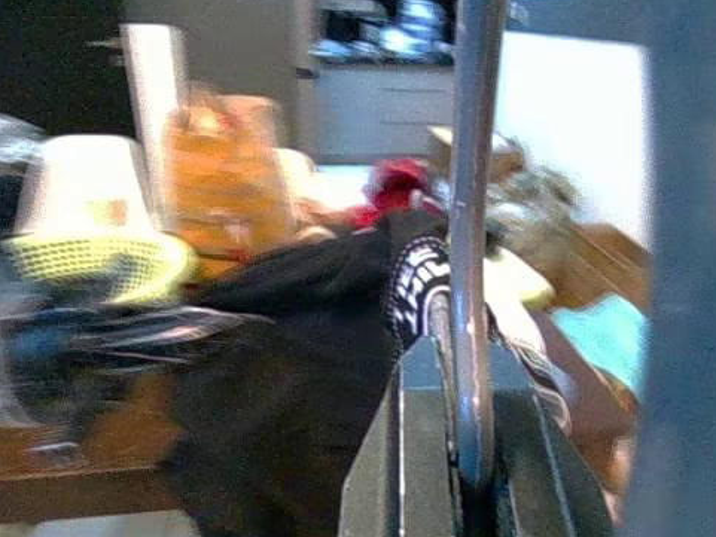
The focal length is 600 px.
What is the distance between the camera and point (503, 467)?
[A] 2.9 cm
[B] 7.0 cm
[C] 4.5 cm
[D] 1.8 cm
[B] 7.0 cm
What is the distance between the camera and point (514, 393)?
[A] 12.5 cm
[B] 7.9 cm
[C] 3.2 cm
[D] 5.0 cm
[B] 7.9 cm
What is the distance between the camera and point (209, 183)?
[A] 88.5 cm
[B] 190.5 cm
[A] 88.5 cm
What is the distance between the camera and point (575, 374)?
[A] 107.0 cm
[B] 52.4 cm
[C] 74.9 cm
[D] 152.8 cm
[C] 74.9 cm
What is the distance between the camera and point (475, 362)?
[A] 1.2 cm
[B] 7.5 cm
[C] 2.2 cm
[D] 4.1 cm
[B] 7.5 cm
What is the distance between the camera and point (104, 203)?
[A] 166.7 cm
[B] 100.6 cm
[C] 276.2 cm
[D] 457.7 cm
[B] 100.6 cm
